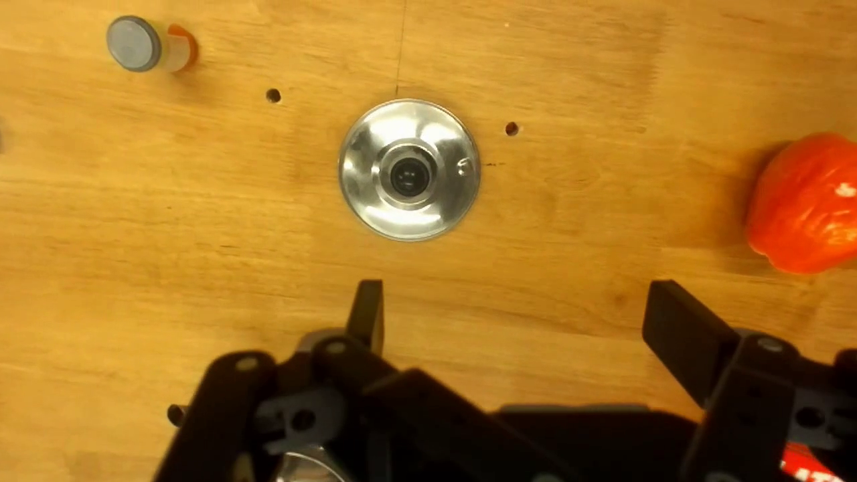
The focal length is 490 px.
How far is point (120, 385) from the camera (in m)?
0.381
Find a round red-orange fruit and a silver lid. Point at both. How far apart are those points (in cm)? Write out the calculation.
Round red-orange fruit: at (807, 207), depth ≈ 28.2 cm
Silver lid: at (410, 175), depth ≈ 30.8 cm
Gap across the image ≈ 23.0 cm
Depth gap = 30.8 - 28.2 = 2.6 cm
Distance = sqrt(gap across the image^2 + depth gap^2) = sqrt(23.0^2 + 2.6^2) = 23.1 cm
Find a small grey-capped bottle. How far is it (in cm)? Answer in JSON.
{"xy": [144, 43], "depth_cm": 27.3}
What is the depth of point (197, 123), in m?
0.326
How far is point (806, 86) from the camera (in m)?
0.317
